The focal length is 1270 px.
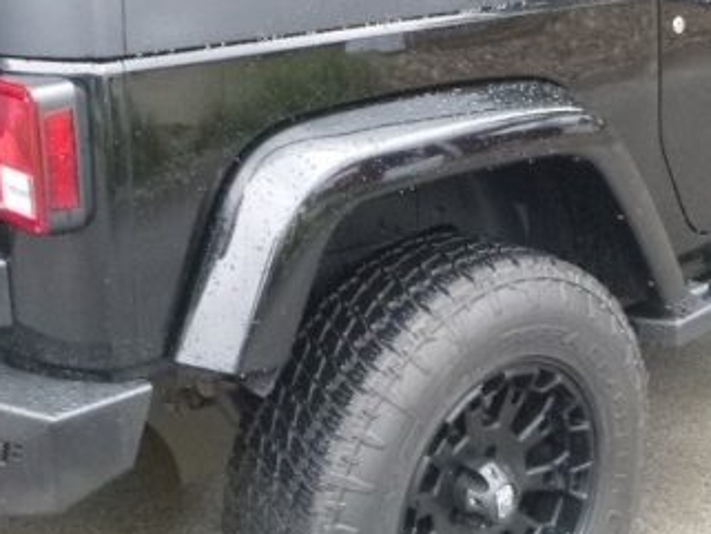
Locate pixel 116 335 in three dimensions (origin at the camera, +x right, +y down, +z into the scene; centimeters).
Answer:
(-39, 11, 210)

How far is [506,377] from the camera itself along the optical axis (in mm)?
2441

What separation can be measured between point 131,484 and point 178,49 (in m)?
1.68

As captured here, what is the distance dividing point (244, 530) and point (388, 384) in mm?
368

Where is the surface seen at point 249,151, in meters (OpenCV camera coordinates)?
(-0.18, -0.20, 2.15)

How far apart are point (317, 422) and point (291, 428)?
0.19 ft

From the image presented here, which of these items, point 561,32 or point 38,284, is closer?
point 38,284

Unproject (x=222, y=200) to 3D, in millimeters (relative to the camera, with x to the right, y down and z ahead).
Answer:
(-221, -112, 2130)

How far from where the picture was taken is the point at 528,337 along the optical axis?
2371 millimetres

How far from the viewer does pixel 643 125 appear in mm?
2791

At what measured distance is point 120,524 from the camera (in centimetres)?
324

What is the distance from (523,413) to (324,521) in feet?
1.79

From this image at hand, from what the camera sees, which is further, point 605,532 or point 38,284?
point 605,532

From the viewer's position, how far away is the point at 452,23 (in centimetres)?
237

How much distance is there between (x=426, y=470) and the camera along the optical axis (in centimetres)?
243

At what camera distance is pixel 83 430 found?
2056 mm

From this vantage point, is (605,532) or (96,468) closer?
(96,468)

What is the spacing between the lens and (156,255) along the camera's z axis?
209cm

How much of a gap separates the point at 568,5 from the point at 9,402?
1.33m

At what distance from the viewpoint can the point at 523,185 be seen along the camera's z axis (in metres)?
2.71

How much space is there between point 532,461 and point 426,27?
904mm
